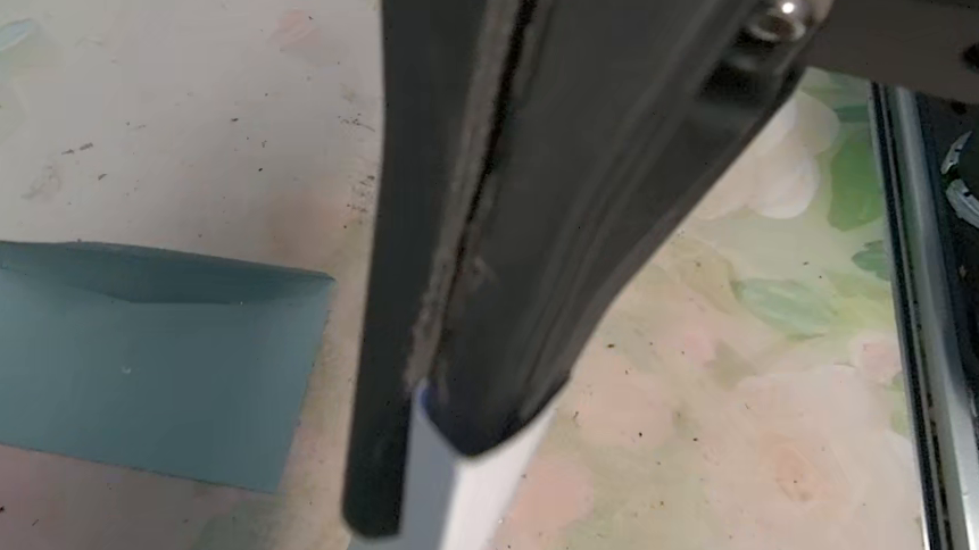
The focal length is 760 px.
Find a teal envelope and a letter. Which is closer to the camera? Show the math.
Teal envelope: at (118, 361), depth ≈ 41.1 cm
Letter: at (454, 527), depth ≈ 6.9 cm
Comparison: 6.9 < 41.1
Closer to the camera: letter
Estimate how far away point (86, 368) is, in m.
0.411
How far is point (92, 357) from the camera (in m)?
0.414
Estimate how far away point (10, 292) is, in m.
0.449
